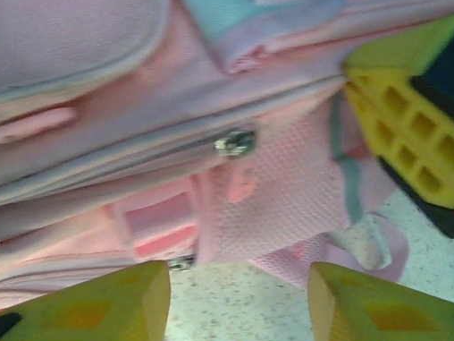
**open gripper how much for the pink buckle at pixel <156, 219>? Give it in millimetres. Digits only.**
31

